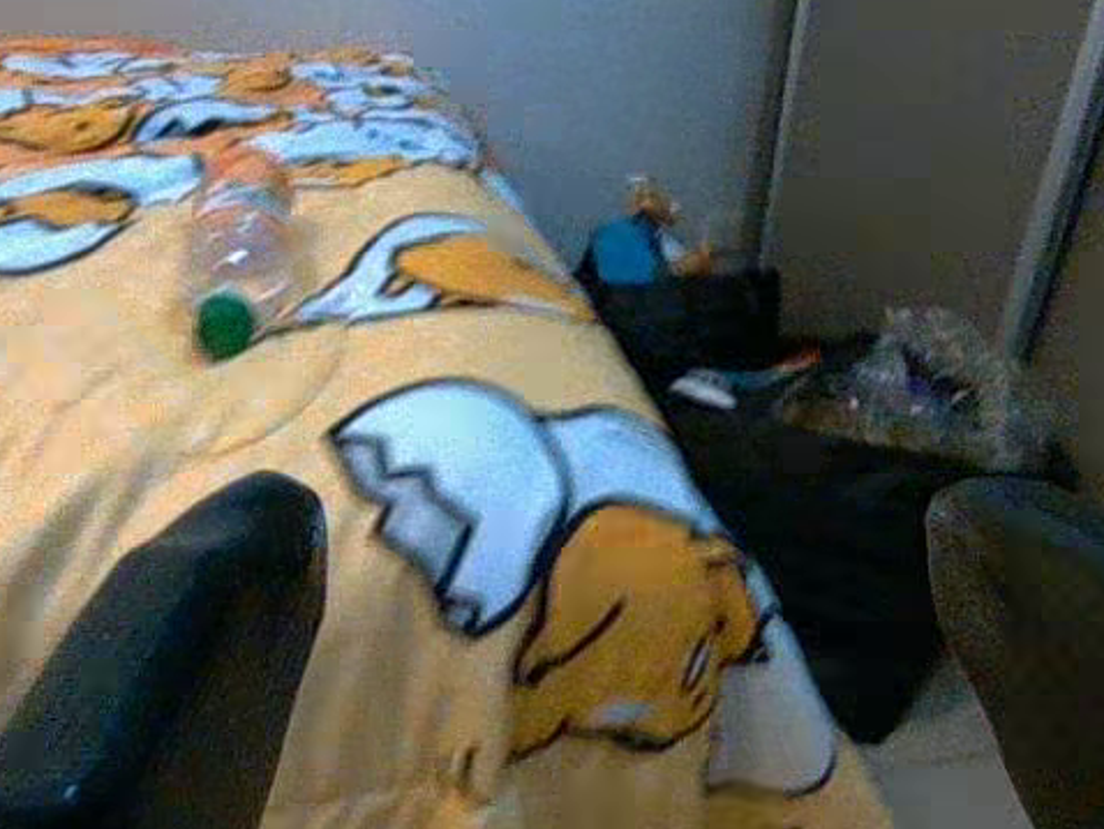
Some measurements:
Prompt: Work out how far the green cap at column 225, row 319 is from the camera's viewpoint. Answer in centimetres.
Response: 44.0 centimetres

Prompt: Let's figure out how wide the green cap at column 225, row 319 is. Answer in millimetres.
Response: 26 millimetres

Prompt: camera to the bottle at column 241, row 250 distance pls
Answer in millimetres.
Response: 494 millimetres

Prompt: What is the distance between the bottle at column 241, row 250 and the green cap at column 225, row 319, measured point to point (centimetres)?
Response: 6.9 centimetres

